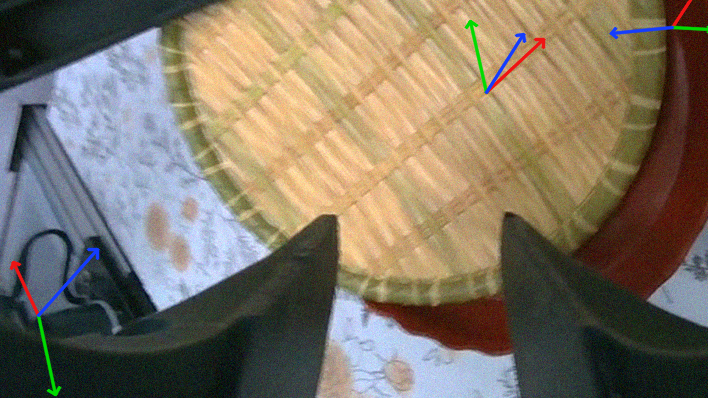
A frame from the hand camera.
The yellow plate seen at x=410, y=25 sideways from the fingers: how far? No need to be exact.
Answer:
Left by 4 mm.
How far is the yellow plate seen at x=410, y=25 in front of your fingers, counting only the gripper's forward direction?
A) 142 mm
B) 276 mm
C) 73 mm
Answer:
C)
